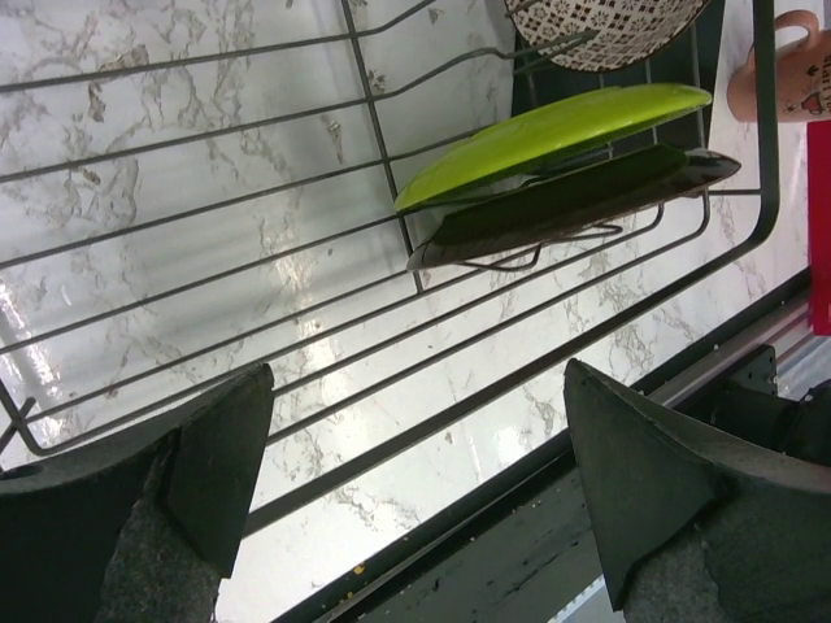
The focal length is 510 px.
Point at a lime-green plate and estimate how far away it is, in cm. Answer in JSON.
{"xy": [564, 129], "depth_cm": 17.9}
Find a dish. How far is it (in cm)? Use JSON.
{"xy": [549, 210], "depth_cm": 19.5}
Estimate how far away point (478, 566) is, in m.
0.367
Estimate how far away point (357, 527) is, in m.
0.315
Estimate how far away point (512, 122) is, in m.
0.200
